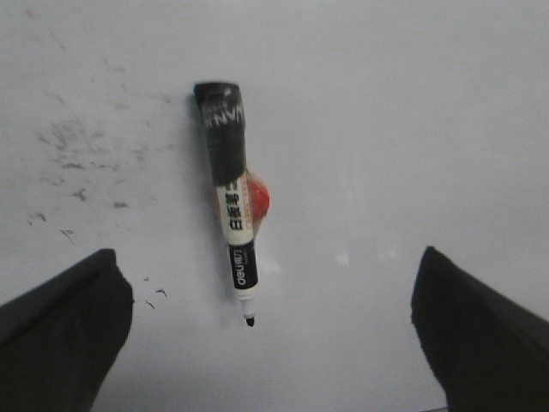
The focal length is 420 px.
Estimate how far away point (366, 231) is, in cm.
25.8
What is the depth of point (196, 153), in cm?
21.7
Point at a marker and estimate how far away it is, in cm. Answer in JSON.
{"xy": [218, 99], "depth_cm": 18.6}
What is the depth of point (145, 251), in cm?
23.2
